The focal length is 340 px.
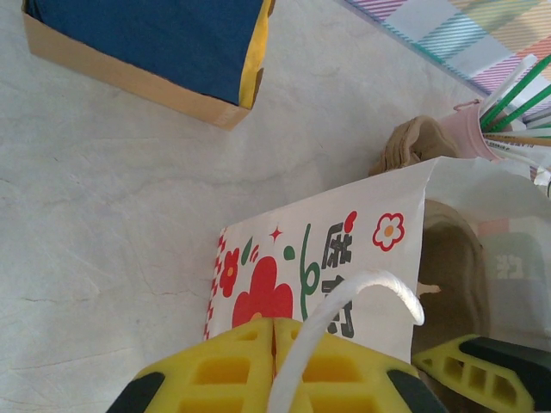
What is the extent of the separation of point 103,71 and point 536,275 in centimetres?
37.4

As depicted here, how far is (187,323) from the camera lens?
33.8 centimetres

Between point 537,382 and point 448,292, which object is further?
point 448,292

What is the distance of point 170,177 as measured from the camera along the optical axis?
35.6 centimetres

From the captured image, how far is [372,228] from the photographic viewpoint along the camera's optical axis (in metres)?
0.156

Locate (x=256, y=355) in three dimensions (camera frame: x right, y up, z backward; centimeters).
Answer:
(-0.3, -3.0, -6.9)

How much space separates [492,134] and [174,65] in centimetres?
45.7

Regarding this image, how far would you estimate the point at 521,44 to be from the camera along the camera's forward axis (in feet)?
2.053

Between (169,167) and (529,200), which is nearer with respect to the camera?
(529,200)

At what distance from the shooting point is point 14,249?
279mm

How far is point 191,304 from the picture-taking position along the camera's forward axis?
1.125 ft

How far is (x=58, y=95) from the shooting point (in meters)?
0.316

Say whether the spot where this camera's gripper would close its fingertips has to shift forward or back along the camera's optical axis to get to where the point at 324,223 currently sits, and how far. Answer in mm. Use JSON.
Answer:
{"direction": "forward", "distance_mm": 99}

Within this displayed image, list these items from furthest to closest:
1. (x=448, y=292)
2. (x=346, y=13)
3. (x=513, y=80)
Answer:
(x=346, y=13) > (x=513, y=80) > (x=448, y=292)

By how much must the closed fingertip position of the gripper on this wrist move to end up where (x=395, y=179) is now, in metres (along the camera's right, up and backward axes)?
(0.058, 0.048, -0.065)

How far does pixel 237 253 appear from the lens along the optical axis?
30.4 cm

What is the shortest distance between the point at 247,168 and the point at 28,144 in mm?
215

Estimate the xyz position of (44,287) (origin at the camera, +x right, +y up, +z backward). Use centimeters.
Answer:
(-19.2, -6.8, -28.4)

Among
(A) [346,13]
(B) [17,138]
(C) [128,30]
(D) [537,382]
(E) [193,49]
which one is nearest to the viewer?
(D) [537,382]

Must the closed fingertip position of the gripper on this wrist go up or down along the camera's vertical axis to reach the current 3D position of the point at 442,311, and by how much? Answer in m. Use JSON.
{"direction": "down", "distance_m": 0.034}

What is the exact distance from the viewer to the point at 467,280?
0.707 ft

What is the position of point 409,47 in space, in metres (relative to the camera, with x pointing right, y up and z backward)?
(0.263, 0.303, -0.636)

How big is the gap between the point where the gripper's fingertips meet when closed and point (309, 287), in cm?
9.4

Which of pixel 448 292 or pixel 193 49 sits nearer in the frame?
pixel 448 292

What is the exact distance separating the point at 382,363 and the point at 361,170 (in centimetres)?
45.4

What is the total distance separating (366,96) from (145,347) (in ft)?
1.510

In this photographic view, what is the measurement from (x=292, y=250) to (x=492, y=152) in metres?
0.409
